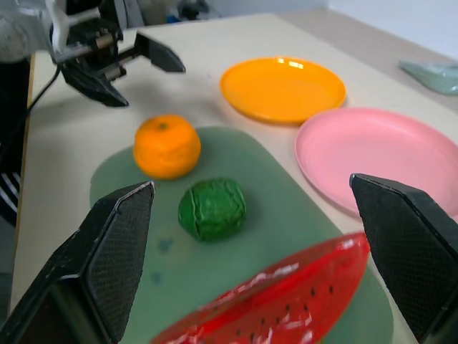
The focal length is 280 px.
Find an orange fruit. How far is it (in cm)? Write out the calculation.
Pixel: (167, 141)
Opposite edges: (134, 146), (200, 146)
Size in the image = 200 − 134 = 66 px
Physical size ≈ 6.8 cm
Depth = focal length × physical size ÷ size in the image = 280 × 6.8 ÷ 66 = 28.8 cm
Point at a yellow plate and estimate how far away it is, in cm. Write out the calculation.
Pixel: (274, 89)
Opposite edges: (222, 90), (346, 90)
Size in the image = 346 − 222 = 124 px
Physical size ≈ 19.2 cm
Depth = focal length × physical size ÷ size in the image = 280 × 19.2 ÷ 124 = 43.4 cm
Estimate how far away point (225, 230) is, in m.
0.234
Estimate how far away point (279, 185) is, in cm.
31.1
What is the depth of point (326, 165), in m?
0.334
